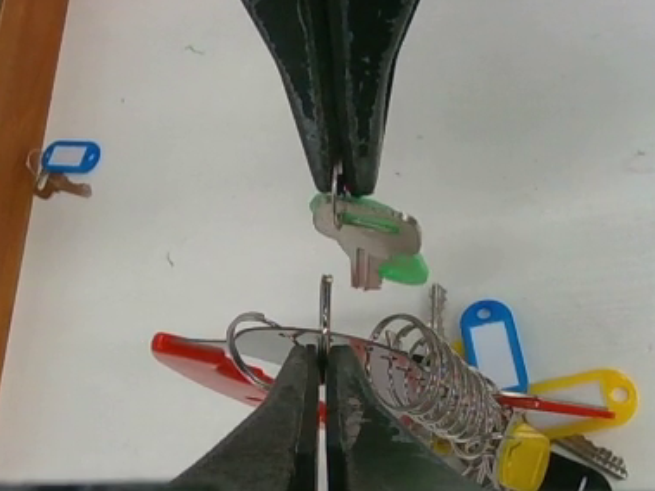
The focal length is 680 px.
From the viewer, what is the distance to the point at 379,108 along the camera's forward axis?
121 mm

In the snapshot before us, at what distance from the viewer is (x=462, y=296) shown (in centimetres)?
29.1

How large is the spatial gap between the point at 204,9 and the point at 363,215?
325 mm

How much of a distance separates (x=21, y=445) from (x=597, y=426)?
0.309m

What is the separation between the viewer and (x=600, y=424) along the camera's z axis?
248mm

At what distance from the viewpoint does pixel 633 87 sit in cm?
28.7

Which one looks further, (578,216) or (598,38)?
(598,38)

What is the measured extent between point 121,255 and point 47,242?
66mm

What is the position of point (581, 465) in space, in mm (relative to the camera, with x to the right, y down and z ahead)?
(93, 81, 243)

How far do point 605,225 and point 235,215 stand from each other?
18.5cm

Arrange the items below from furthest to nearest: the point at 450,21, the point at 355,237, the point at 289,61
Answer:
the point at 450,21 → the point at 355,237 → the point at 289,61

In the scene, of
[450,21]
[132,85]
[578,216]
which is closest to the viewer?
[578,216]

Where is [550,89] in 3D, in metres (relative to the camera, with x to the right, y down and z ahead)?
(0.100, -0.070, 0.304)

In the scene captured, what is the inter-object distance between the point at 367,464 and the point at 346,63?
6.2 centimetres

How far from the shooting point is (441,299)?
291mm

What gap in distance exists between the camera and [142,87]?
1.409ft

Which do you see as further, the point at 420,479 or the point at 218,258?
the point at 218,258

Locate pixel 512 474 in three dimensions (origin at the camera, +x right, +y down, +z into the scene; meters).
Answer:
(0.066, 0.082, 0.238)

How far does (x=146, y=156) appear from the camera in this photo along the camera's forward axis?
408 mm

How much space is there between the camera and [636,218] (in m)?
0.269

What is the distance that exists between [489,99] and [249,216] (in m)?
0.135

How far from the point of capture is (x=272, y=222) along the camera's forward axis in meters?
0.350

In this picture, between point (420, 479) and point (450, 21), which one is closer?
point (420, 479)
